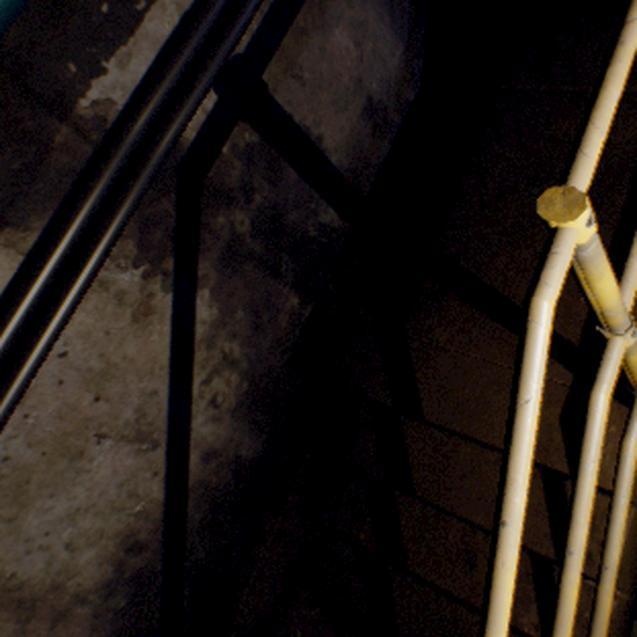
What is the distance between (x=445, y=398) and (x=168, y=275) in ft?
3.39

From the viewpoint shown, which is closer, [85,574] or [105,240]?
[105,240]

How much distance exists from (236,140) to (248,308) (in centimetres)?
63

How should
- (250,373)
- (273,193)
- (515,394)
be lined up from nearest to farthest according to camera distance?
(515,394), (273,193), (250,373)

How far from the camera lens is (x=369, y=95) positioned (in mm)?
2736

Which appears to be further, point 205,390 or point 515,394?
point 205,390

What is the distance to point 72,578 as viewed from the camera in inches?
89.8

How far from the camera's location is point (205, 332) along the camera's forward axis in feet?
7.91

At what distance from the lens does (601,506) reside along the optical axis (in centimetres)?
209

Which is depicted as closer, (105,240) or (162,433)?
(105,240)

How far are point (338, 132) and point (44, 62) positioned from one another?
4.00ft

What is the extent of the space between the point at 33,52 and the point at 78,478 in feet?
4.09

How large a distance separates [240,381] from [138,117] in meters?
1.11

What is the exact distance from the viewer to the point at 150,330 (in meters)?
2.23

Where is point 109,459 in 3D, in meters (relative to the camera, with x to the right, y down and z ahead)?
(-0.64, 0.43, 2.26)

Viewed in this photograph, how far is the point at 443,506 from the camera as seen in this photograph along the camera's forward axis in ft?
7.79

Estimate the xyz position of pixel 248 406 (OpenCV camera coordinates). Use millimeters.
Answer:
(-250, 326, 2687)

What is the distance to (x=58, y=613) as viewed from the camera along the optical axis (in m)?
2.28

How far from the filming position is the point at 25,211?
71.5 inches

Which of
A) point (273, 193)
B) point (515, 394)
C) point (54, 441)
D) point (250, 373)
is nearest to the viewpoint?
point (515, 394)

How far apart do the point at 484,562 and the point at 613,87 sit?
186cm

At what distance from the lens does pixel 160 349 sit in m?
2.28

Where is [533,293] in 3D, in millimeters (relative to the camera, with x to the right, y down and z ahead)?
(331, -40, 965)
